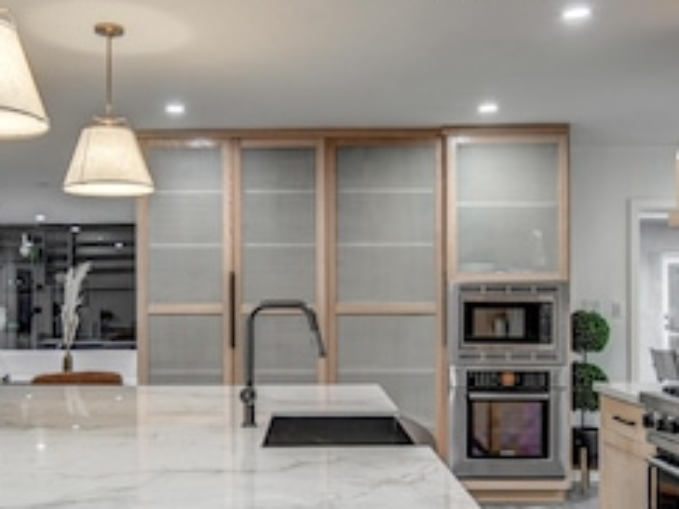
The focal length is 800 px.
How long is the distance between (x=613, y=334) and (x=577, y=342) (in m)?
0.43

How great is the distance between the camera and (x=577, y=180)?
5969 mm

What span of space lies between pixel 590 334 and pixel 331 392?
9.79 ft

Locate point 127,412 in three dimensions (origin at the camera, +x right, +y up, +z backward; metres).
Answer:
(-0.71, -0.53, -2.60)

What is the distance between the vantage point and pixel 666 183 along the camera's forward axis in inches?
234

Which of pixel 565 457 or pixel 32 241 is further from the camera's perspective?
pixel 32 241

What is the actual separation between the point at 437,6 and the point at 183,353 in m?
3.00

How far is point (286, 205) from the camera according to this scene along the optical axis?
5.31 meters

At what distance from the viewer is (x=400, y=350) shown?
5255 mm

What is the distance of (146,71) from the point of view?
3.98 metres

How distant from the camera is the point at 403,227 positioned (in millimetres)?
5313

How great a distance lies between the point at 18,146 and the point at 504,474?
416 centimetres

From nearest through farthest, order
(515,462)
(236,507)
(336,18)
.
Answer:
(236,507)
(336,18)
(515,462)

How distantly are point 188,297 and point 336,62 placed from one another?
2085 mm

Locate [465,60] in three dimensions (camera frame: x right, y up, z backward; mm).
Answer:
(597, 913, -3882)

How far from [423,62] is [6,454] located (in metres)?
2.75

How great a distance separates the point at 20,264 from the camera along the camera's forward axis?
1095 cm

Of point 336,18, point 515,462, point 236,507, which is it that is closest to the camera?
point 236,507

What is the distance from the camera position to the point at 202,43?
3.57 metres

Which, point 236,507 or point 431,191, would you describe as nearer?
point 236,507

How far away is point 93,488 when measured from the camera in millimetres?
1525

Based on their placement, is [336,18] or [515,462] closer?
[336,18]

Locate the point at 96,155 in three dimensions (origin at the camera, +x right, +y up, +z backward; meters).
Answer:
(-0.95, 0.38, -3.11)
